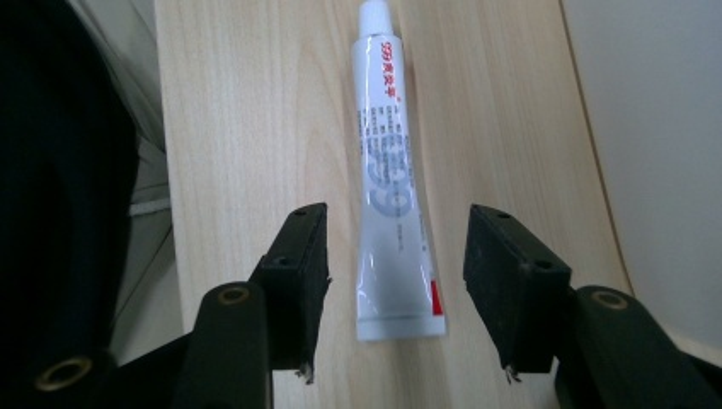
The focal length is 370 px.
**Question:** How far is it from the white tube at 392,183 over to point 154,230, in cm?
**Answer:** 20.2 centimeters

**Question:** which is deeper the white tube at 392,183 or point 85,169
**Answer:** point 85,169

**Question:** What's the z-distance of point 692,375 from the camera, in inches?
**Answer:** 2.0 inches

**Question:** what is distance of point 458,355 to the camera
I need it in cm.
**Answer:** 14.8 centimeters

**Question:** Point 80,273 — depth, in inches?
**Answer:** 8.5 inches

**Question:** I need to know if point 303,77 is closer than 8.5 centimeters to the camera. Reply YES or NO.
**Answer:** NO

